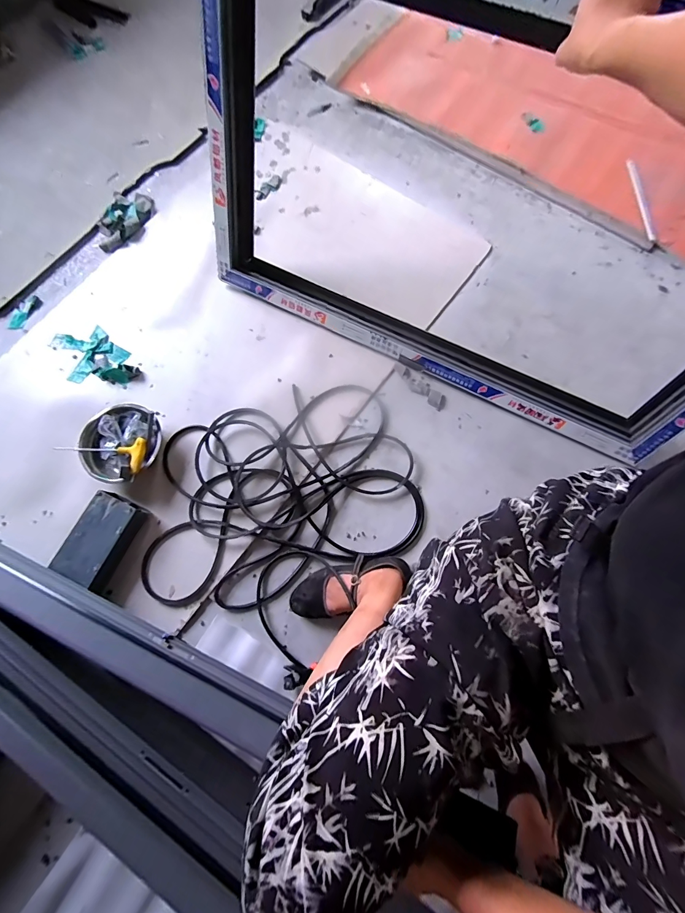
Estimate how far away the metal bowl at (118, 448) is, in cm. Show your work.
Endpoints: (78, 440), (162, 440)
Actual size ≈ 19.0 cm
Size in pixels = 162 - 78 = 84 px
Focal length ≈ 350 px
Distance from the camera = focal length × actual size / size in pixels = 350 × 19.0 / 84 = 79.2 cm
